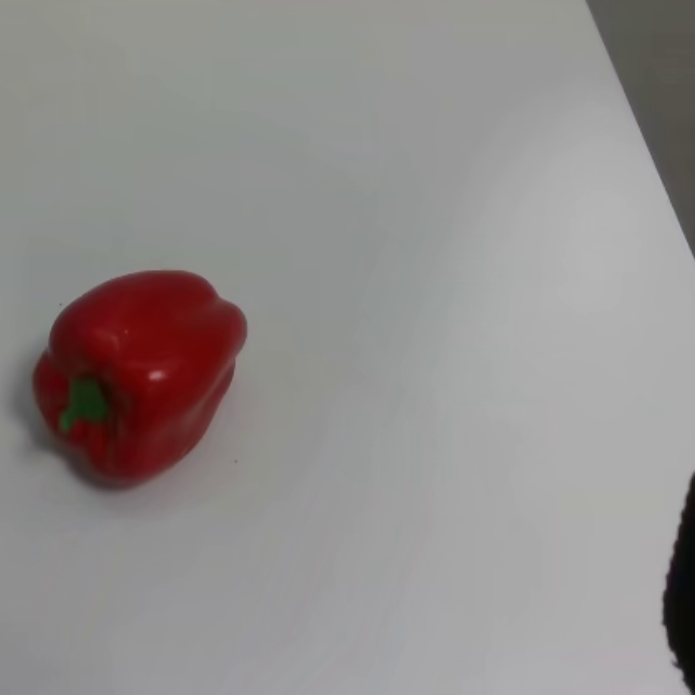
Input: Should the hand be moved left or right to match up with the pepper @ (x=135, y=367)?
[1] right
[2] left
Output: [2] left
Input: Is the pepper @ (x=135, y=367) still farther away than 11 centimetres along the line the tool tip is pointing?
[1] No
[2] Yes
Output: [2] Yes
